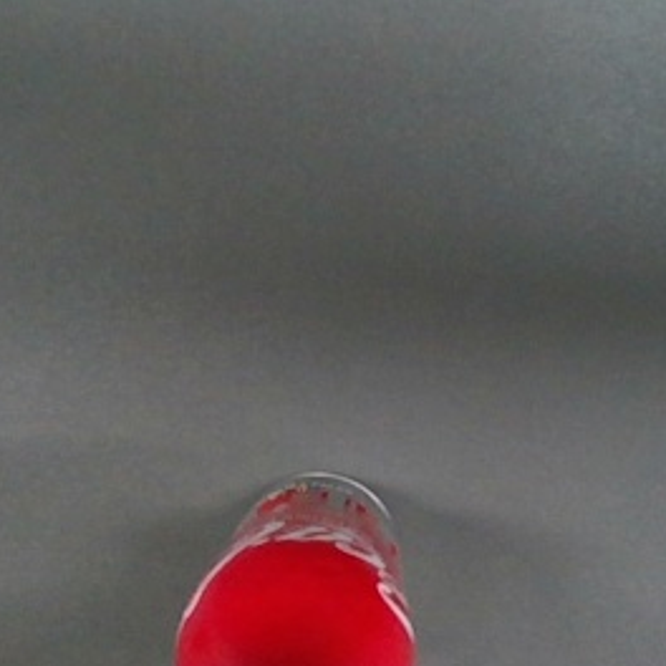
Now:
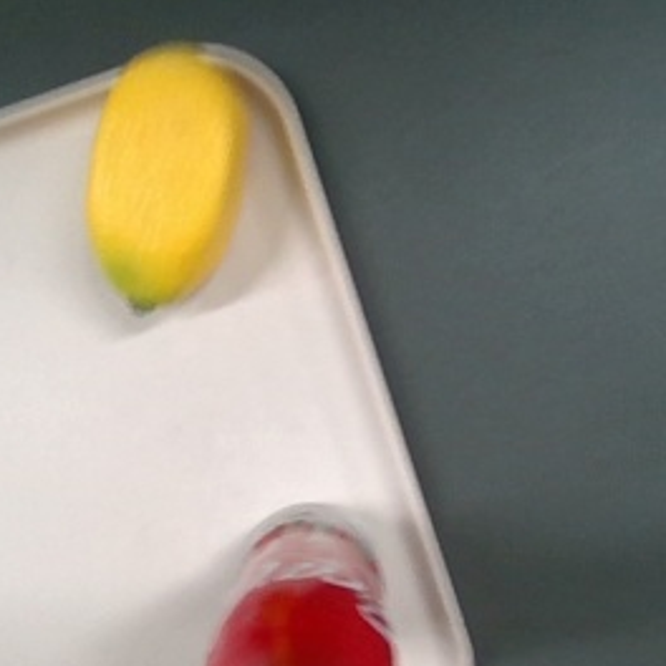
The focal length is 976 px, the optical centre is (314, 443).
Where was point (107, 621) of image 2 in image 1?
out of view
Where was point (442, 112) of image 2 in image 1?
out of view
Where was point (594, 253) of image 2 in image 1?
out of view
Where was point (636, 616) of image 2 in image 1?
out of view
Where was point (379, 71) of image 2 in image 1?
out of view
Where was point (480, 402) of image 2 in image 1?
out of view
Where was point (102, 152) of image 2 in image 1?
out of view
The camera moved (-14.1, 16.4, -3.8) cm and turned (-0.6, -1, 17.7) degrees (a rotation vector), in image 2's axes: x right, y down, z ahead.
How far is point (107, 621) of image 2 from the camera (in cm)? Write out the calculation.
Same point in image 1: out of view, so can't triangulate
Depth by eye: about 37.3 cm
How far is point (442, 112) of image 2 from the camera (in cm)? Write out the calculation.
Same point in image 1: out of view, so can't triangulate
Depth by eye: about 35.4 cm
